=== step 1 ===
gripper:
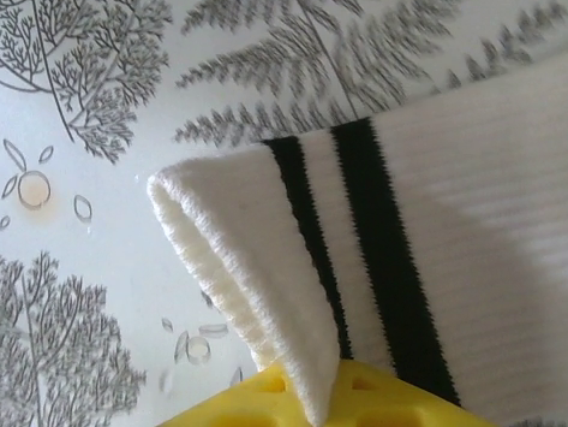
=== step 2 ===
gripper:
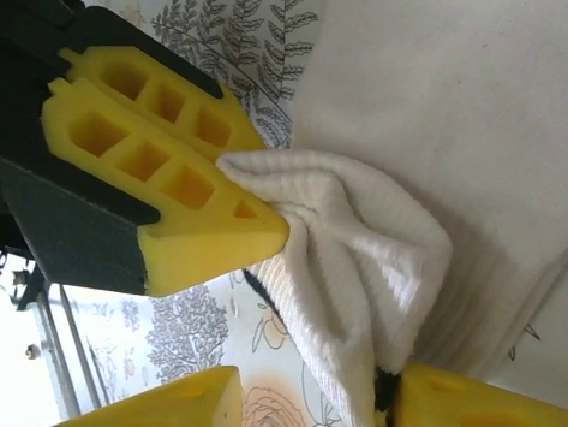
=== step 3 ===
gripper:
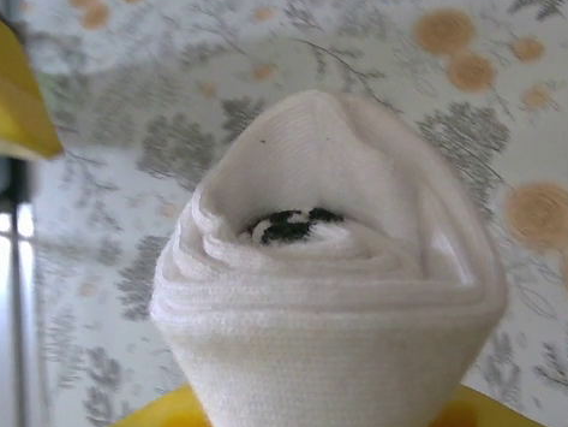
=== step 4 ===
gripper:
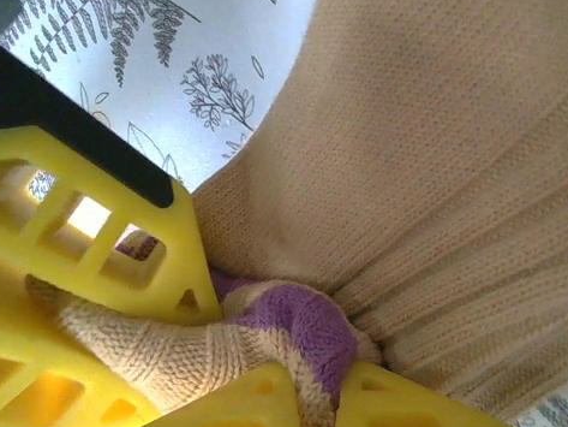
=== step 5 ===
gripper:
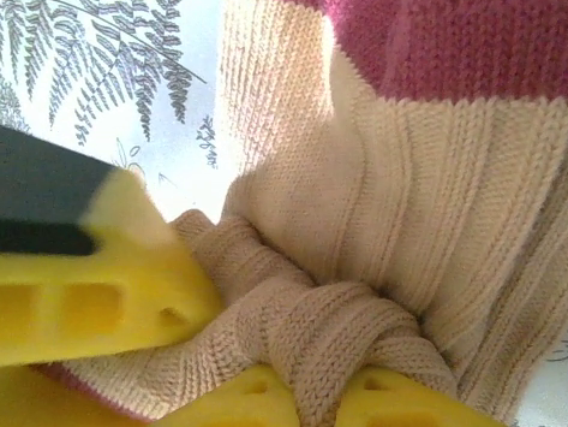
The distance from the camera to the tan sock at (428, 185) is 73 mm.
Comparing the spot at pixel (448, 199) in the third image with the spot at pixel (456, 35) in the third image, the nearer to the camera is the spot at pixel (448, 199) in the third image.
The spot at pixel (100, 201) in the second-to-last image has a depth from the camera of 78 mm.
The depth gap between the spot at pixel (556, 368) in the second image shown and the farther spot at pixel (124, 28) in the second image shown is 29 mm.
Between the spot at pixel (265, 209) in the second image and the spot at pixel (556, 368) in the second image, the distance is 73 mm.
